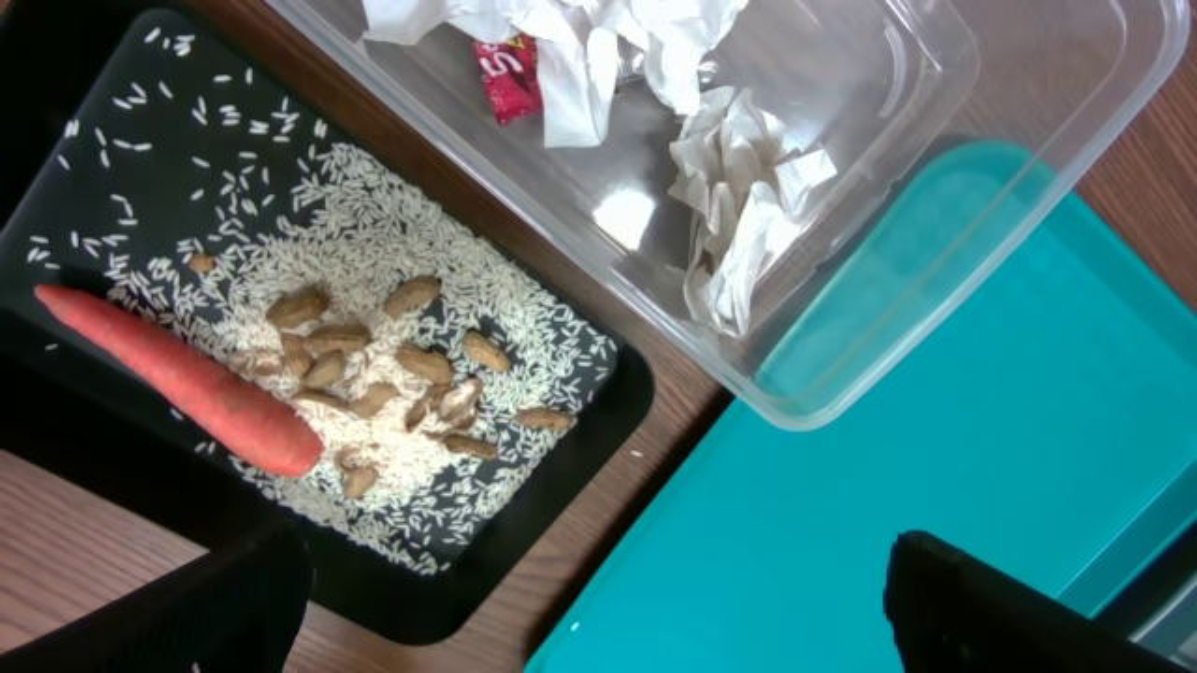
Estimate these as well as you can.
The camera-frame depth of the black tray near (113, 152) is 0.247 metres.
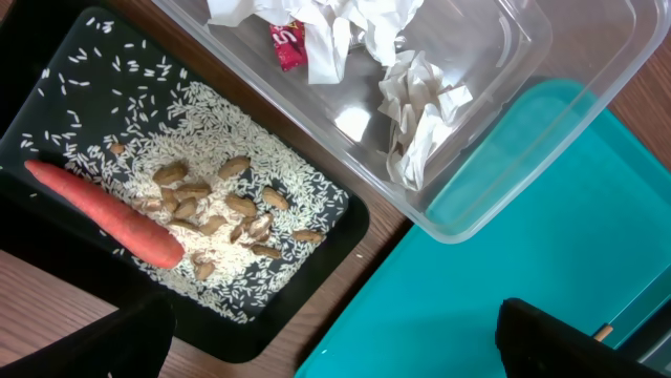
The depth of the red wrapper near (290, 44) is 0.227 metres.
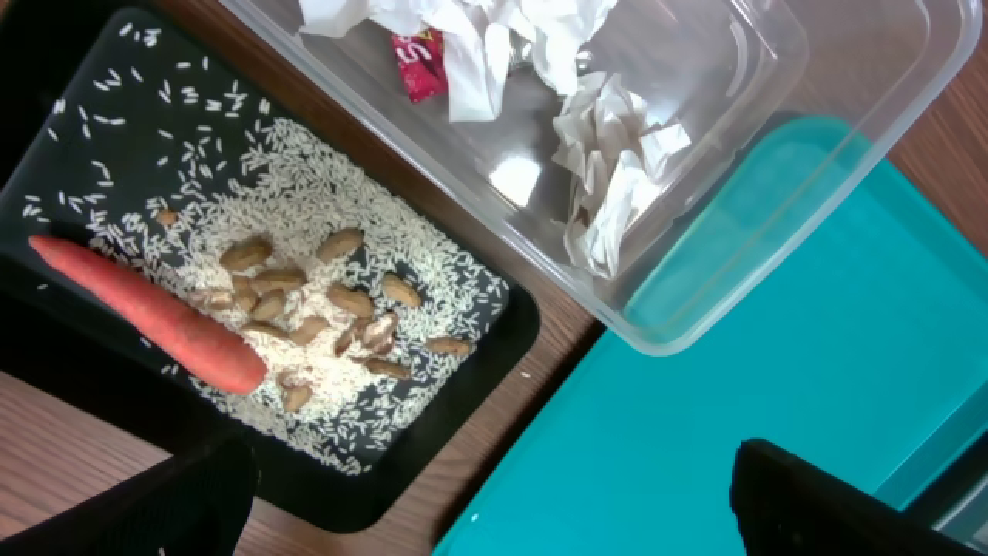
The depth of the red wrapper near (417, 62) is 0.227 metres.
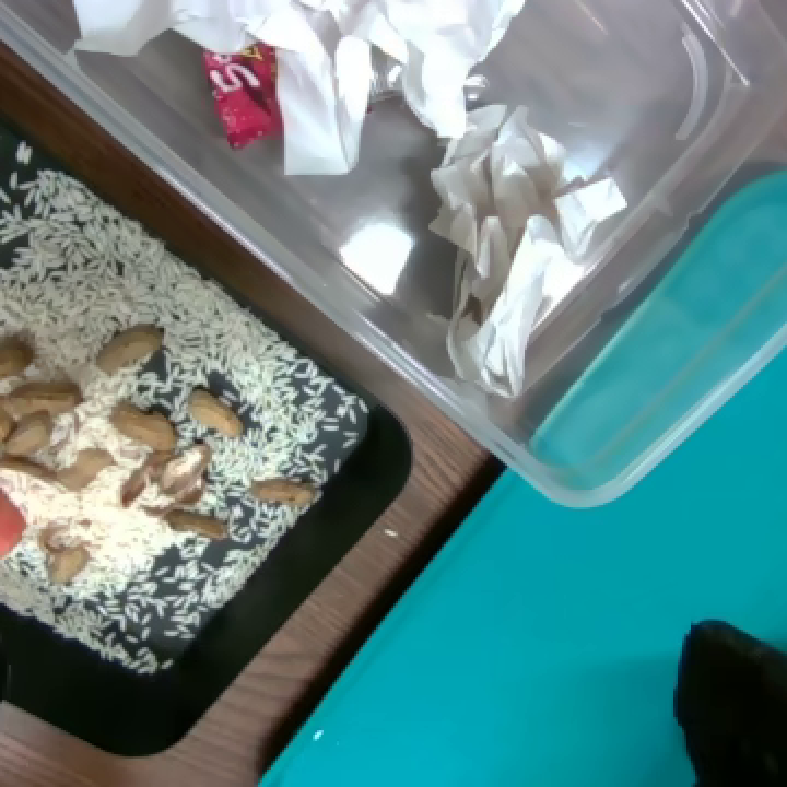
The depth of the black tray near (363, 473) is 0.305 metres.
